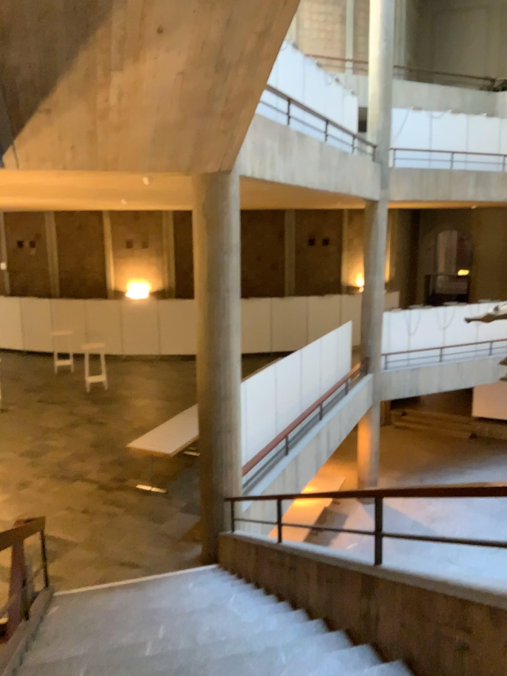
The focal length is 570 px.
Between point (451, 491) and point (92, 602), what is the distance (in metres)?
3.54

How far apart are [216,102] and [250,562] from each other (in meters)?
3.94

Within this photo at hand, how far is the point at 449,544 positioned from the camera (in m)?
2.65

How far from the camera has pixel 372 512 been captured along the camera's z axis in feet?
10.6

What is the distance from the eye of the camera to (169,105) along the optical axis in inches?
190

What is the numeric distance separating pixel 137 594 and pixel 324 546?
1.86m

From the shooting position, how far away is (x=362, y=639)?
3166 millimetres

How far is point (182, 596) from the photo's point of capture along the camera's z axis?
4527mm

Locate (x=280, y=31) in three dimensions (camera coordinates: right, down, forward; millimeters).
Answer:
(220, -2391, 4523)

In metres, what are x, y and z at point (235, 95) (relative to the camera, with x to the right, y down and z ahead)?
(-0.15, -2.00, 4.80)

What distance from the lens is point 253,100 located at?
4879mm

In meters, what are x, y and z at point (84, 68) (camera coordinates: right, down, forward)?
(-1.32, -2.06, 4.46)

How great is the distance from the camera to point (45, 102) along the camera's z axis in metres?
4.73

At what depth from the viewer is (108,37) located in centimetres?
420

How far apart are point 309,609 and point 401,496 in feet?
5.49

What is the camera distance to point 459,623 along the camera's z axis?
2264 mm
